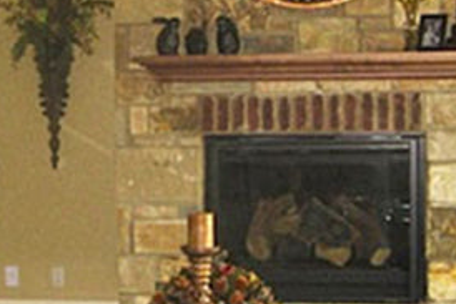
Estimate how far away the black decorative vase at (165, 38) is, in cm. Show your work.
Edge pixels: (167, 16), (167, 56)
Actual span: about 18.4 cm
Span in the image = 56 - 16 = 40 px
Focal length: about 1320 px
Distance from the camera = focal length * actual span / span in the image = 1320 * 18.4 / 40 = 607.2 cm
